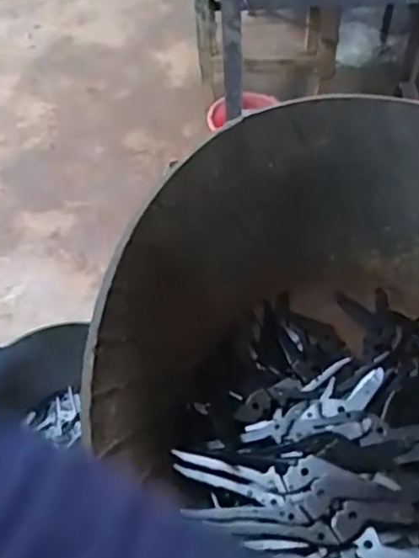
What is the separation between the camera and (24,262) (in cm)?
155.4

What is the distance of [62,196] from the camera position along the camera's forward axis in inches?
67.83

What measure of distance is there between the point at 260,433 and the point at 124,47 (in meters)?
2.10

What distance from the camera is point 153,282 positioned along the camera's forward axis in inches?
17.57

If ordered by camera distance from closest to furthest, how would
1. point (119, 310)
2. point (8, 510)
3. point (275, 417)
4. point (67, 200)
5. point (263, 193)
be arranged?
point (8, 510) < point (119, 310) < point (275, 417) < point (263, 193) < point (67, 200)

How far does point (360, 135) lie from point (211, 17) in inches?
49.53

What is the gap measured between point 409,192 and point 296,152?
4.51 inches

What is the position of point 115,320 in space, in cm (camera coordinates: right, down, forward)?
(-6.5, 2.8, 41.4)

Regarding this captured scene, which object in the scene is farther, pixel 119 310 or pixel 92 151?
pixel 92 151

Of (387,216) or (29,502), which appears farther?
(387,216)

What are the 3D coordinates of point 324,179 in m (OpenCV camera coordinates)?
(0.111, -0.095, 0.551)

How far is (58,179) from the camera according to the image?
1.77m

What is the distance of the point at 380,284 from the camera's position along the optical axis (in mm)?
609

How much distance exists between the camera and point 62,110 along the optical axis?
197.6 cm

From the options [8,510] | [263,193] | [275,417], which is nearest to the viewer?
[8,510]

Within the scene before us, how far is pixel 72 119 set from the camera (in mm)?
1937

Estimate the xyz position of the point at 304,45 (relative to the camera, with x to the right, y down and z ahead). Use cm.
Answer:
(34.2, -83.8, 202.2)

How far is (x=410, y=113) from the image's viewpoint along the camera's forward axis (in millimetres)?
492

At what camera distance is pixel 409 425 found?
1.546ft

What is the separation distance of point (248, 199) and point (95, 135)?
1.39 meters

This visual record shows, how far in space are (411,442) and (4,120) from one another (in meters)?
1.79

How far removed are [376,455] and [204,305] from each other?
6.89 inches

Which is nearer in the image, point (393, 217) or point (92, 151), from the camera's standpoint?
point (393, 217)
